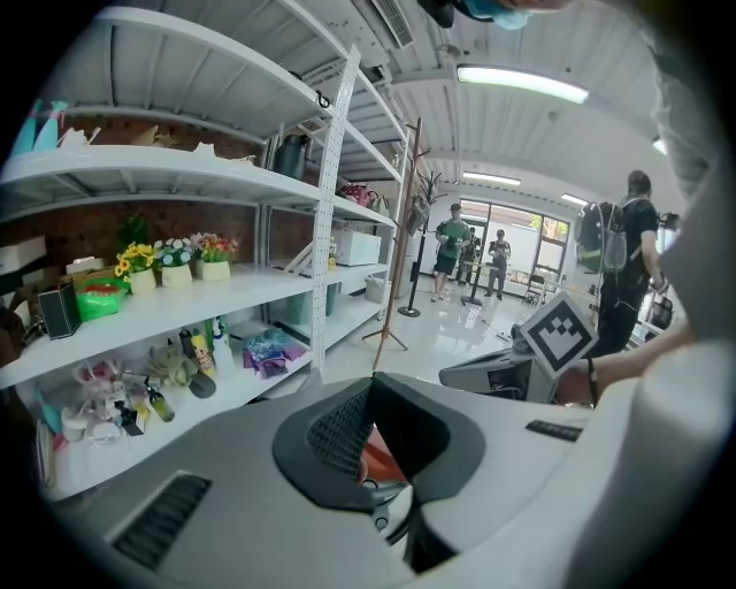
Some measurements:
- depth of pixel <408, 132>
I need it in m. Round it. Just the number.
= 1.3
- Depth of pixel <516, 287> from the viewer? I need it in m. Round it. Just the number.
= 4.4
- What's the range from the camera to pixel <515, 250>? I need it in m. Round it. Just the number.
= 4.3
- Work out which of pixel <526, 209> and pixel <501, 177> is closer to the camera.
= pixel <501, 177>
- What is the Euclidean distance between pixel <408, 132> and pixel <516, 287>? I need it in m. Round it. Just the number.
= 5.3
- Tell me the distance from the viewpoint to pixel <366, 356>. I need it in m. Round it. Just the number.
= 1.3
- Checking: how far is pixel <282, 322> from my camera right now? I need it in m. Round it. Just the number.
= 1.2
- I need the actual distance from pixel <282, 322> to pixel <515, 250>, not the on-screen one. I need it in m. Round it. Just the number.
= 6.1
